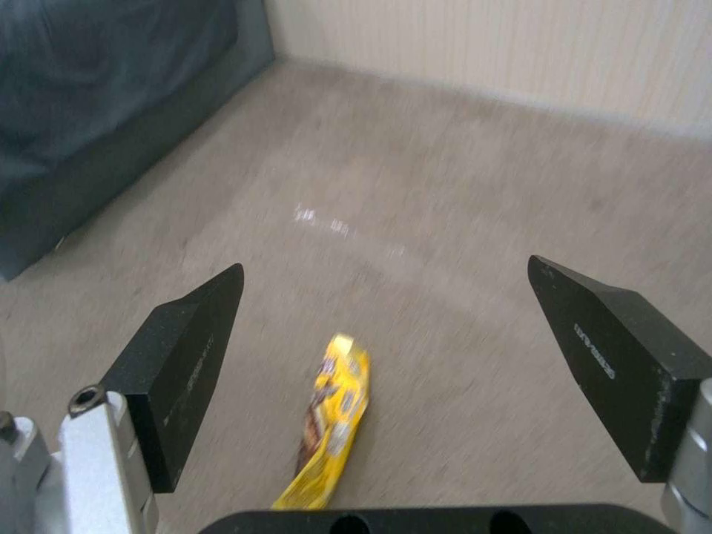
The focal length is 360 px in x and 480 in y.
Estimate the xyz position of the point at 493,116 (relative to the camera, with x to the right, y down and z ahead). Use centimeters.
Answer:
(27.9, -23.6, 74.7)

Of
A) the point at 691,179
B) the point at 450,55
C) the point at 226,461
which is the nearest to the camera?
the point at 226,461

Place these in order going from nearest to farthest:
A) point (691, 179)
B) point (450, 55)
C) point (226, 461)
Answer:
point (226, 461)
point (691, 179)
point (450, 55)

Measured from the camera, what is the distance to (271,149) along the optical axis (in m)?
0.791

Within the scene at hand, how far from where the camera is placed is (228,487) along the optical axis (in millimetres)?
419

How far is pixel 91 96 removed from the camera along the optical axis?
0.645 metres

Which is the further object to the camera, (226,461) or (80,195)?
(80,195)

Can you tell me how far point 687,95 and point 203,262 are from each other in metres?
0.857

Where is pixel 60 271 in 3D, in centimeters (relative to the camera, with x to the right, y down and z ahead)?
(-55.1, 0.5, 66.3)

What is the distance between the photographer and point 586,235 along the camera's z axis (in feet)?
1.801

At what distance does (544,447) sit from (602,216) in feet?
1.053

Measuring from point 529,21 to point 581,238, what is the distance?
334 millimetres

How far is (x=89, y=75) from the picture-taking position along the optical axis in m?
0.636

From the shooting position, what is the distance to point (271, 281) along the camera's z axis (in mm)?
588

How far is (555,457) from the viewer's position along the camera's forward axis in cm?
39.1

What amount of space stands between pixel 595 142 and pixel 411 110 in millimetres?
356

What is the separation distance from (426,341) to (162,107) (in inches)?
26.63

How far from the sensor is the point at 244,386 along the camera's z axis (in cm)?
49.2

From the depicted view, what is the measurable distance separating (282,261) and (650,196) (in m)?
0.596

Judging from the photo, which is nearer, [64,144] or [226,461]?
[226,461]

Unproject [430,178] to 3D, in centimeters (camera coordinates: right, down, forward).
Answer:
(13.3, -12.4, 66.9)

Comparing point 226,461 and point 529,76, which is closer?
point 226,461

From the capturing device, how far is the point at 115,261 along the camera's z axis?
66.1 cm
